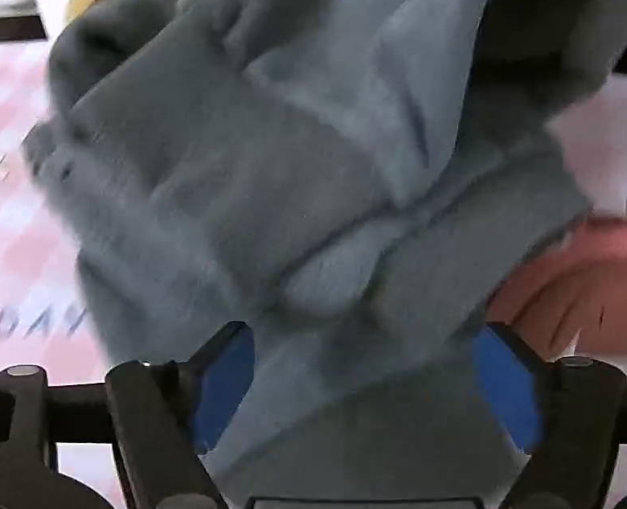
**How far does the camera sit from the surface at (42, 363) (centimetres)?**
22.8 cm

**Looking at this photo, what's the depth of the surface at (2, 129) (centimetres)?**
34.7 cm

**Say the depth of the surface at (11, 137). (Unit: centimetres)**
33.9 cm

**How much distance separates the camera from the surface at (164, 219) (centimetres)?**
16.9 cm

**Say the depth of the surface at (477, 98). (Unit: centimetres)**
19.3 cm

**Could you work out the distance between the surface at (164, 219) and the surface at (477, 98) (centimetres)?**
11.0 cm

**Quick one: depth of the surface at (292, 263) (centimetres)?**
15.9 cm

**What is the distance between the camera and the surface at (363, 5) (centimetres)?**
18.1 cm

